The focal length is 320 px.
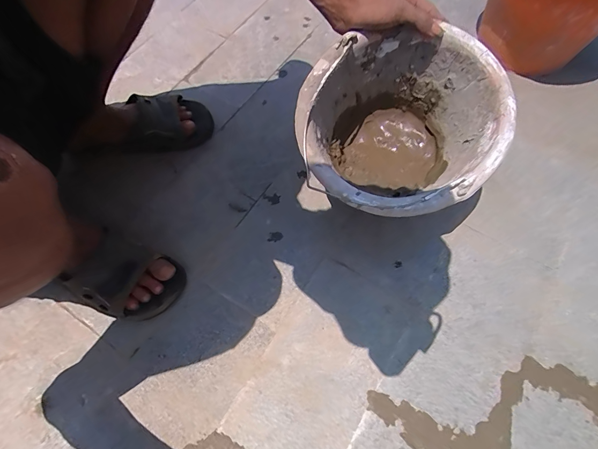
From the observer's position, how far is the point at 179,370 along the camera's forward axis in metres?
0.440

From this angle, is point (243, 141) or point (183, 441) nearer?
point (183, 441)

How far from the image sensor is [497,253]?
50.1 cm

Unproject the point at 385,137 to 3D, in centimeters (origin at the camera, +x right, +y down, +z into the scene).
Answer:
(15.3, -15.3, 56.9)

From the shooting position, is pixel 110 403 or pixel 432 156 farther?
pixel 432 156

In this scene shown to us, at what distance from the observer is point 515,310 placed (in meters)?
0.465

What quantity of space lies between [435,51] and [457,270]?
32.0cm

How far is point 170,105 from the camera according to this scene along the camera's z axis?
23.67 inches

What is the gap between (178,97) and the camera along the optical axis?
2.053 feet

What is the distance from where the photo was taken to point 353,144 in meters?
0.572

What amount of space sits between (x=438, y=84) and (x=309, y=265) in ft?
1.103

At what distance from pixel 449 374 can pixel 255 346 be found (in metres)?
0.270

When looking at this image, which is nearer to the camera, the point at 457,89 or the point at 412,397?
the point at 412,397

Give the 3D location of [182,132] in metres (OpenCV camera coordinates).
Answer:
(-0.215, -0.168, 0.599)

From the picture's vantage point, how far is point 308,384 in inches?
16.86

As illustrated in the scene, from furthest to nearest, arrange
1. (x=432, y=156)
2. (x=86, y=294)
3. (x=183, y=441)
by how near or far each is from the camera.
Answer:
(x=432, y=156), (x=86, y=294), (x=183, y=441)

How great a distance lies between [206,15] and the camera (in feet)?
2.600

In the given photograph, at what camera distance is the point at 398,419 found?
40.8 cm

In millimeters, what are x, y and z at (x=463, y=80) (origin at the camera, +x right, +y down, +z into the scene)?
(231, -201, 452)

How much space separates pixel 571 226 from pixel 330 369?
1.536ft

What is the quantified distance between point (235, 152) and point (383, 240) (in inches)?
12.38

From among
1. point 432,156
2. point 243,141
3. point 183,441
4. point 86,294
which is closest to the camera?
point 183,441

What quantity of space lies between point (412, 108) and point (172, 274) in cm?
47.1
